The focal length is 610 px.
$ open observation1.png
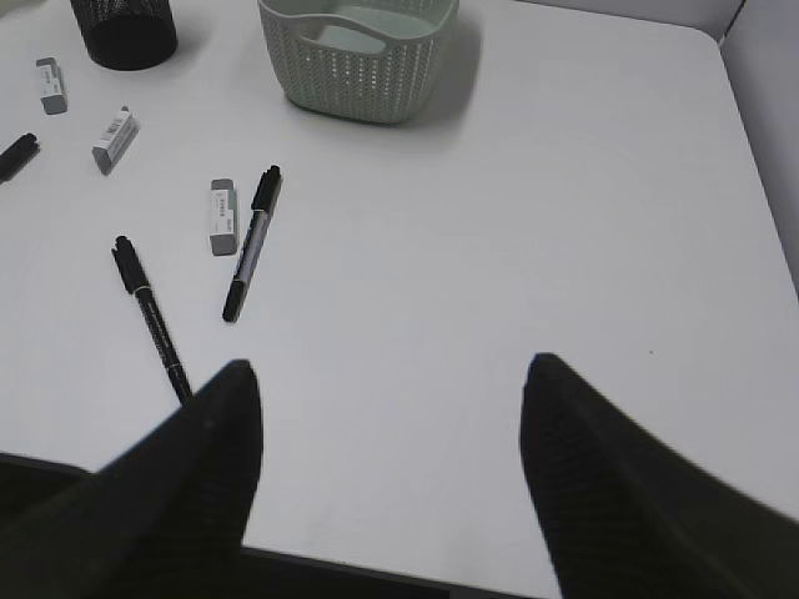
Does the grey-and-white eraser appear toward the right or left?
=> Left
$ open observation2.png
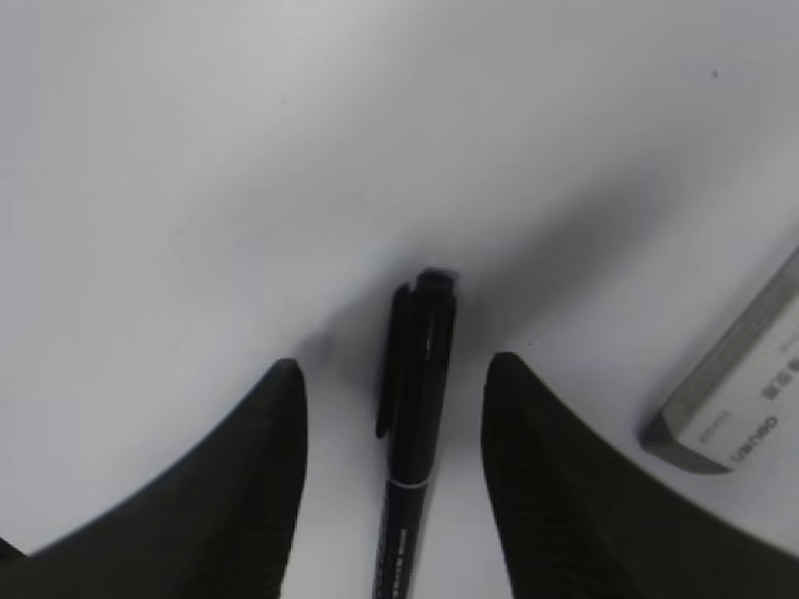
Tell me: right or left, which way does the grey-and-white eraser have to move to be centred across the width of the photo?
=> Left
